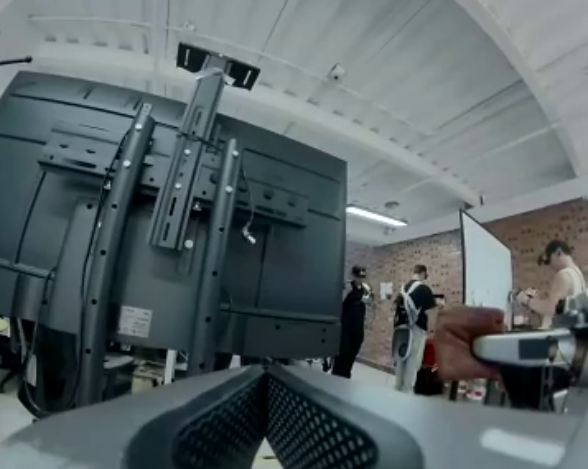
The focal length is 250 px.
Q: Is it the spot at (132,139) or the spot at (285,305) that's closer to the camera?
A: The spot at (132,139)
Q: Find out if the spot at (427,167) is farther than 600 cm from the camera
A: No
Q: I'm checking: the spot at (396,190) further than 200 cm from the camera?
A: Yes
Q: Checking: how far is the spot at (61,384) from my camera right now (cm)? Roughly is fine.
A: Roughly 71 cm
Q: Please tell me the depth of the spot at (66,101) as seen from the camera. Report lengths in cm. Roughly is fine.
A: Roughly 46 cm
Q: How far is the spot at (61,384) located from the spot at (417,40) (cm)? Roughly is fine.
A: Roughly 280 cm
